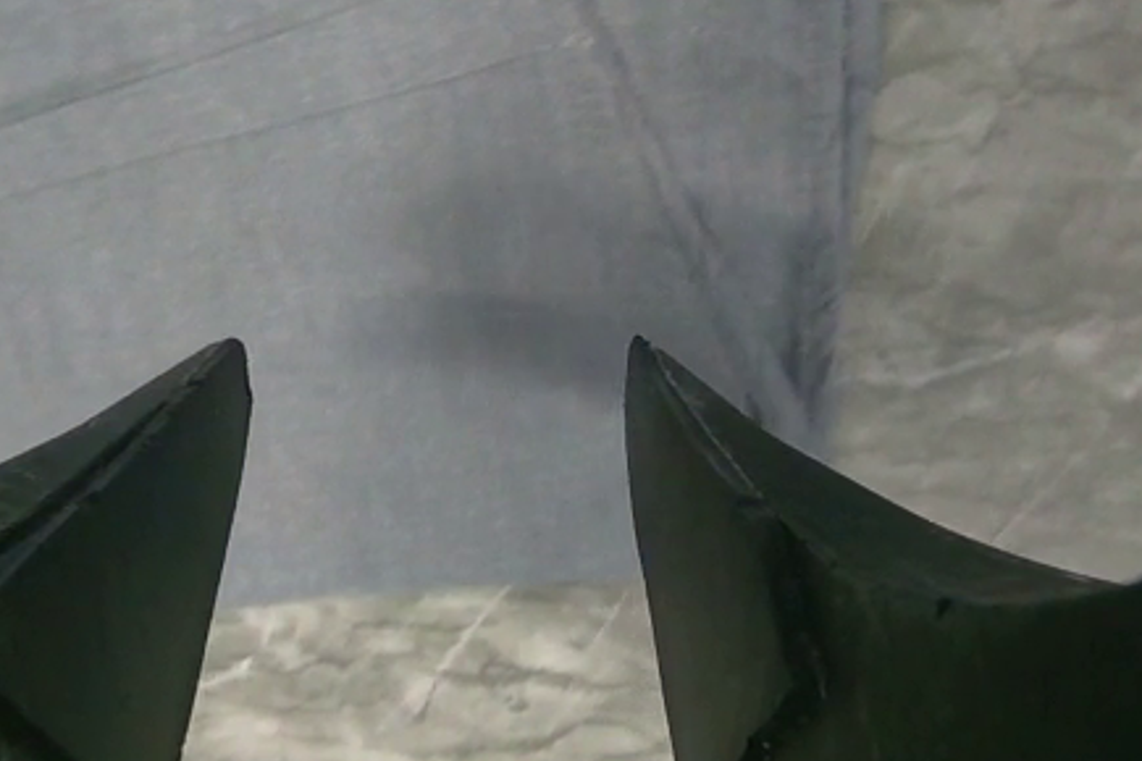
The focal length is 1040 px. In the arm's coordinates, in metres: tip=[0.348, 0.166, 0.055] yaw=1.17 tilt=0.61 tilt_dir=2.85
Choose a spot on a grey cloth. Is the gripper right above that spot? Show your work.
Grey cloth: pixel (368, 1)
Where the gripper would land: (459, 281)
Offset right in the picture: about -0.016 m
Offset up in the picture: about 0.051 m
Picture right, in the arm's axes = (cos(yaw), sin(yaw)) = (cos(1.17), sin(1.17)) = (0.390, 0.921)
Picture up, in the arm's axes = (-sin(yaw), cos(yaw)) = (-0.921, 0.390)
Move = offset right * picture right + offset up * picture up = -0.016 * (0.390, 0.921) + 0.051 * (-0.921, 0.390) = (-0.053, 0.005) m
Goal = tip + move = (0.348, 0.166) + (-0.053, 0.005) = (0.295, 0.171) m
Distance to move = sqrt((-0.053)^2 + 0.005^2) = 0.053 m
Lined up (within 0.02 m)? 0.053 >= 0.02, so no
